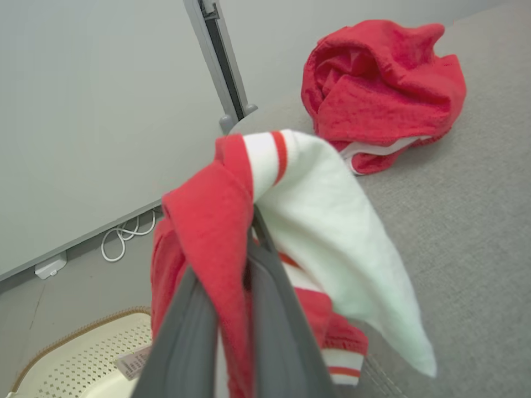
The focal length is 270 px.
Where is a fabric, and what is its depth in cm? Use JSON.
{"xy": [384, 90], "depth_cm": 23.6}
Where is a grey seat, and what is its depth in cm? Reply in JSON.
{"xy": [480, 197], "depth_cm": 20.5}
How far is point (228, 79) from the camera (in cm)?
72.9
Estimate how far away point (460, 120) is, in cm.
26.7
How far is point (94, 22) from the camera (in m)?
0.565
